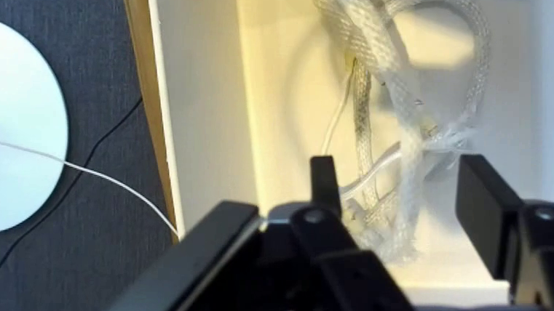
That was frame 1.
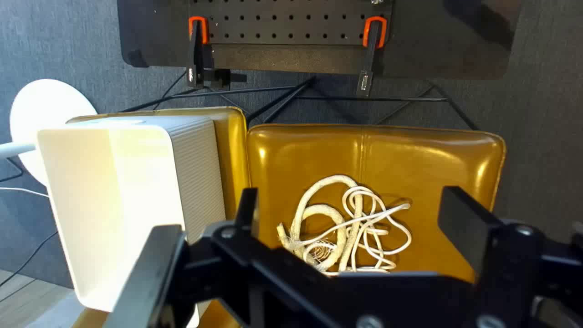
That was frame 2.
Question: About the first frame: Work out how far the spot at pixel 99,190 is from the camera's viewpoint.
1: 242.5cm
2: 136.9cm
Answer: 2

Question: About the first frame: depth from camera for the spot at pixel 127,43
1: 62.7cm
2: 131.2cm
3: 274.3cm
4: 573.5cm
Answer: 2

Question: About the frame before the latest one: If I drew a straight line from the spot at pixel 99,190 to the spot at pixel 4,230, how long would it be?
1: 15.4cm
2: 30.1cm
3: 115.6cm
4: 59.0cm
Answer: 2

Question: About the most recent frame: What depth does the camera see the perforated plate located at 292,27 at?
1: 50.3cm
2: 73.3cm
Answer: 1

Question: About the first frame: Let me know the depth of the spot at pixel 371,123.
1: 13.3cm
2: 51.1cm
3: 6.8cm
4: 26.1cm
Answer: 2

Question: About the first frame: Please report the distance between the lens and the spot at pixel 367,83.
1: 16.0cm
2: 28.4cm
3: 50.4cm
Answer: 3

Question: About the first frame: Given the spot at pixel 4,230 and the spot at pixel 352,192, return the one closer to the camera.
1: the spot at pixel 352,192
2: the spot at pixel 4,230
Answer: 1

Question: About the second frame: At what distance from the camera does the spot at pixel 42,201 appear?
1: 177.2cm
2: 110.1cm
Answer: 1

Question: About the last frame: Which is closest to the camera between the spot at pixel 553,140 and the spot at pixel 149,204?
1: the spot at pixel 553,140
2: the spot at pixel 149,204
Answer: 2

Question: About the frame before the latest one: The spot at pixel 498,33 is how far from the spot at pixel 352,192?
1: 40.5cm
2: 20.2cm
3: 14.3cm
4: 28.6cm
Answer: 2

